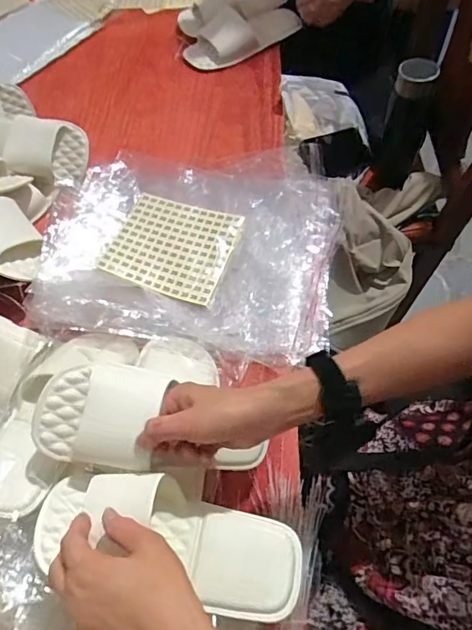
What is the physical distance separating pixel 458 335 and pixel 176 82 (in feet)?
2.475

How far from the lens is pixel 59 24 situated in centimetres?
102.9

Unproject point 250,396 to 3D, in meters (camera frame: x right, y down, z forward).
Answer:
(0.012, 0.068, 0.399)

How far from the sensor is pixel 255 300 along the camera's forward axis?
644 millimetres

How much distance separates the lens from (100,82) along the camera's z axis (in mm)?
953

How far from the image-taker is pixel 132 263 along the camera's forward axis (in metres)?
0.684

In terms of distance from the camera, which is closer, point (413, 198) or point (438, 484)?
point (438, 484)

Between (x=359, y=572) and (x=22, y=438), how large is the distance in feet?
1.282

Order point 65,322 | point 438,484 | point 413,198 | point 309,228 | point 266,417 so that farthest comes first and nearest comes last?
1. point 413,198
2. point 309,228
3. point 65,322
4. point 438,484
5. point 266,417

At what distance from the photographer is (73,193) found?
0.744m

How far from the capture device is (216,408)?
40.5 centimetres

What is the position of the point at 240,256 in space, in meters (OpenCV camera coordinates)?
(0.007, -0.083, 0.681)

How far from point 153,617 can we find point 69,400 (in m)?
0.225

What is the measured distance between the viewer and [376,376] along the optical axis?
404 millimetres

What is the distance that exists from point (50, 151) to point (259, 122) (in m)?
0.353

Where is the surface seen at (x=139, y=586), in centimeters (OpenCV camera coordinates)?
(-6.3, 17.7, 31.1)

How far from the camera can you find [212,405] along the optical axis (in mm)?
410

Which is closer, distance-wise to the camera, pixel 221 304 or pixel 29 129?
pixel 221 304

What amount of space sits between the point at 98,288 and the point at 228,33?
587 mm

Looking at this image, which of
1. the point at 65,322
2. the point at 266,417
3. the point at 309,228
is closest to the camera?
the point at 266,417

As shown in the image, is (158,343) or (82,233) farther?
(82,233)

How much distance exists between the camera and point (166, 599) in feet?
1.000

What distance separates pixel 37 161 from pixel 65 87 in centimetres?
30.7
